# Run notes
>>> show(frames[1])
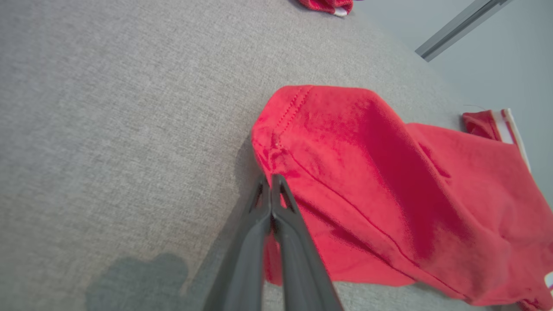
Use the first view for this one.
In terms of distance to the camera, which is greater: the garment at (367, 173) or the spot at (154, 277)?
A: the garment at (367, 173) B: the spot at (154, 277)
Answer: A: the garment at (367, 173)
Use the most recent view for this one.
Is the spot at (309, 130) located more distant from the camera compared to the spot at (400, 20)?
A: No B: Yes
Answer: A: No
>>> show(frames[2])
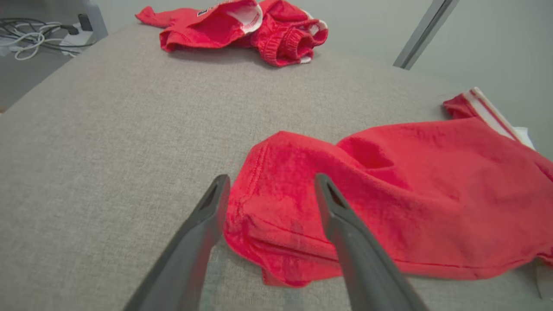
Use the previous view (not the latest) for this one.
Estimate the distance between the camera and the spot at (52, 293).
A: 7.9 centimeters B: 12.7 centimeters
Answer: A: 7.9 centimeters
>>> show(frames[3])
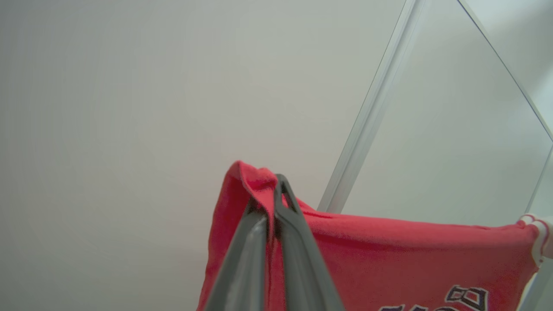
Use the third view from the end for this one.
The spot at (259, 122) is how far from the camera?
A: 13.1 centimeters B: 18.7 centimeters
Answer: A: 13.1 centimeters
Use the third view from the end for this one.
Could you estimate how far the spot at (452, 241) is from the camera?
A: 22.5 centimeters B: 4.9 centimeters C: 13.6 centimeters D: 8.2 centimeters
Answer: C: 13.6 centimeters
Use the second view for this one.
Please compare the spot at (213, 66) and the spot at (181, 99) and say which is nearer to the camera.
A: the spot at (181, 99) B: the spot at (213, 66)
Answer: A: the spot at (181, 99)
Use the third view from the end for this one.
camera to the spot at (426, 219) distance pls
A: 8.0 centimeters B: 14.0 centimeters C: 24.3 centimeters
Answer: B: 14.0 centimeters
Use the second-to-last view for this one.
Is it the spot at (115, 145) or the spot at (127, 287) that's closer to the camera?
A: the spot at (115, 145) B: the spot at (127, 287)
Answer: B: the spot at (127, 287)
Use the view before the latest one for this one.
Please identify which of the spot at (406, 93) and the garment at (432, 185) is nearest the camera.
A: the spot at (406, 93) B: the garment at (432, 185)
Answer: B: the garment at (432, 185)
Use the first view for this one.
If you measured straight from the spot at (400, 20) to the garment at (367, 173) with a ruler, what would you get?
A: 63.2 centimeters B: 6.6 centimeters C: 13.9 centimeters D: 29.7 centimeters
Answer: A: 63.2 centimeters
